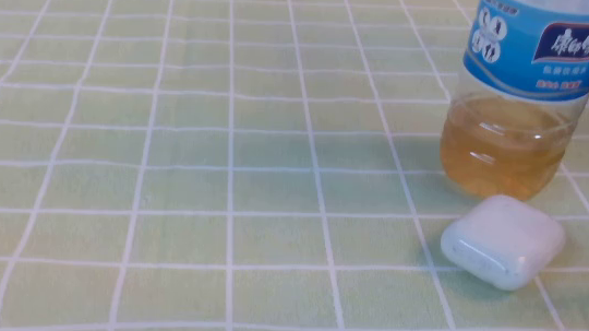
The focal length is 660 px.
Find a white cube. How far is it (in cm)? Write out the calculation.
Location: (504, 240)
Edge pixels: (463, 217), (545, 265)
Span in pixels = √((545 − 463)² + (265 − 217)²) = 95 px
True span ≈ 4.1 cm
Distance from the camera = focal length × true span ÷ span in pixels = 660 × 4.1 ÷ 95 = 28.5 cm
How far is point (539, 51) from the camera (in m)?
0.29
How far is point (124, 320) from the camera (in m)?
0.27
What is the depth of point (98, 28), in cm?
47.4
